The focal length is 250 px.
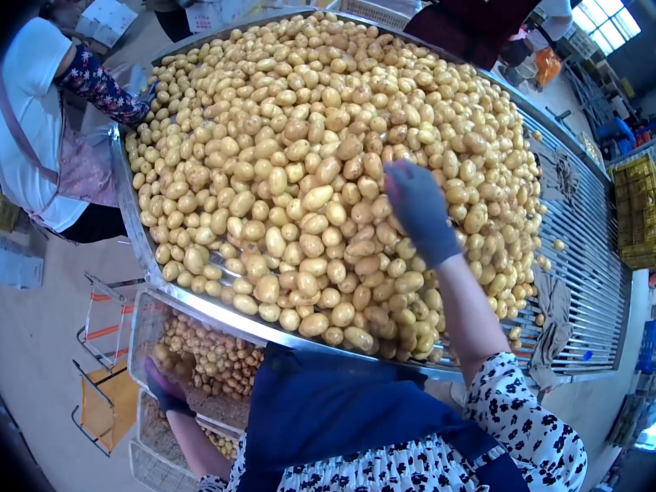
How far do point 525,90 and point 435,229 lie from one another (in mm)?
3253

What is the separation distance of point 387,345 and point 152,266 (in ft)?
1.742

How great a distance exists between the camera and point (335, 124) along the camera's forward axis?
45.8cm

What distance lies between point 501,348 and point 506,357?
0.019 metres

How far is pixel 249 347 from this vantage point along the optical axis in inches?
34.59

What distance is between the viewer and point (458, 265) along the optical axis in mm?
301

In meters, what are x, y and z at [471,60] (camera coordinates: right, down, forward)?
(0.491, -0.652, 0.597)

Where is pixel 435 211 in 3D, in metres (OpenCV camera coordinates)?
(0.144, -0.047, 0.317)

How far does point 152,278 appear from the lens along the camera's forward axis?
0.451 m

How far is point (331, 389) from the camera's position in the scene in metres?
0.279

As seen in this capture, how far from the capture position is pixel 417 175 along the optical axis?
0.339 meters

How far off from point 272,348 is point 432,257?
35.9 cm

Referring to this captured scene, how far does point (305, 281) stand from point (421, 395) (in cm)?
26.8

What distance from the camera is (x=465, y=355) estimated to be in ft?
0.991

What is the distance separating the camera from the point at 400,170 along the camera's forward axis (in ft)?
1.124

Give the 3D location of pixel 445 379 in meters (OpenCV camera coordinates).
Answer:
(0.254, 0.297, 0.457)

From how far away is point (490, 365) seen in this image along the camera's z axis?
25.2 cm
